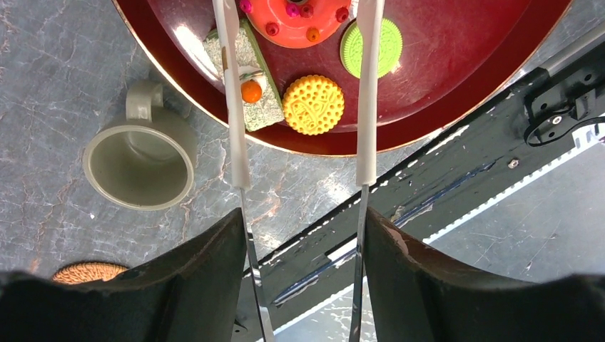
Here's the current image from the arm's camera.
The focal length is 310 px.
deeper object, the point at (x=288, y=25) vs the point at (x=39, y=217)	the point at (x=39, y=217)
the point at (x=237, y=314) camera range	39.8 centimeters
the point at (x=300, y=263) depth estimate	36.5 centimeters
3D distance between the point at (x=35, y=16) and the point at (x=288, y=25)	15.4 centimeters
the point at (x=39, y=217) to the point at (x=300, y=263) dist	25.6 centimeters
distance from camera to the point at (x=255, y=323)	41.5 centimeters
